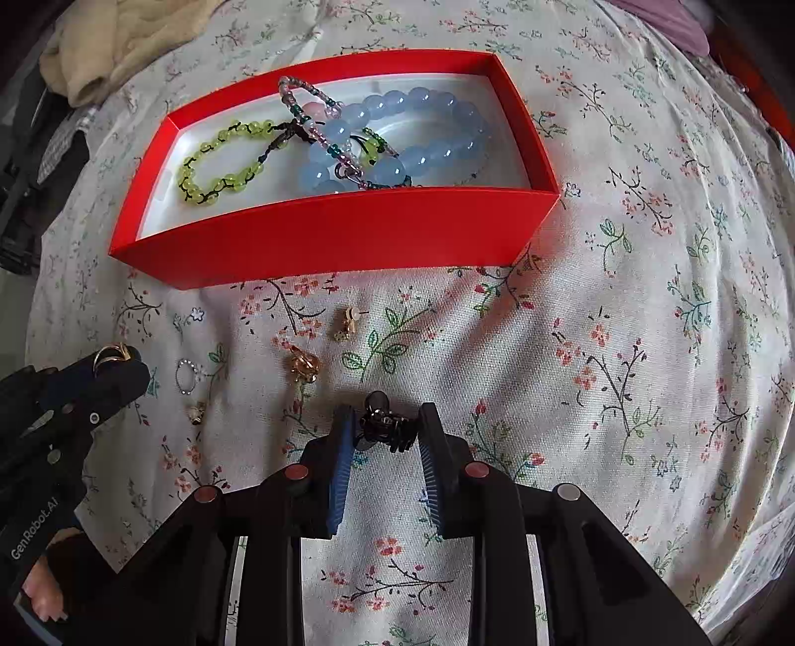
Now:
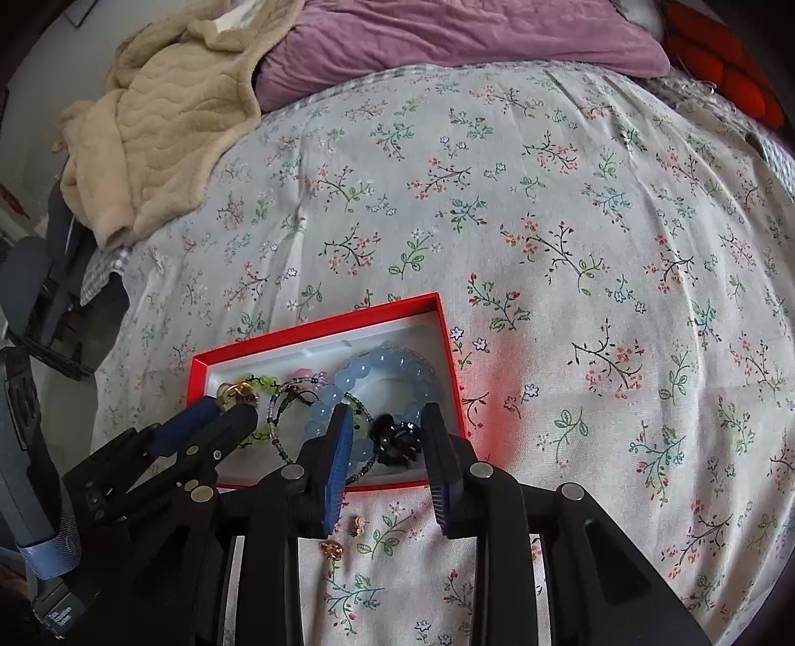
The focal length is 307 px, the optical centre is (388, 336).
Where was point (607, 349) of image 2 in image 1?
[640, 189]
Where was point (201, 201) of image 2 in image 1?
[197, 33]
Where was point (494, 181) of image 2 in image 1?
[529, 40]
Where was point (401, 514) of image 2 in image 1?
[413, 305]
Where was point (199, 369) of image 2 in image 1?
[167, 131]
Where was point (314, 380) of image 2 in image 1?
[324, 114]
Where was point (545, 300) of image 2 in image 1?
[581, 126]
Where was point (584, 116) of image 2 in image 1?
[622, 32]
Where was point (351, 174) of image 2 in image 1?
[380, 6]
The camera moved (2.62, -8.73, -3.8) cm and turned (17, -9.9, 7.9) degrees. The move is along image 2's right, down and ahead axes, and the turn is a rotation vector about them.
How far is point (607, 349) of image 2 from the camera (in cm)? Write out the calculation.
Same point in image 1: (640, 189)
Lens distortion: too large to triangulate
Estimated depth: about 16.2 cm
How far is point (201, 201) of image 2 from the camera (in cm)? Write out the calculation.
Same point in image 1: (197, 33)
Lens distortion: too large to triangulate
Estimated depth: about 37.7 cm
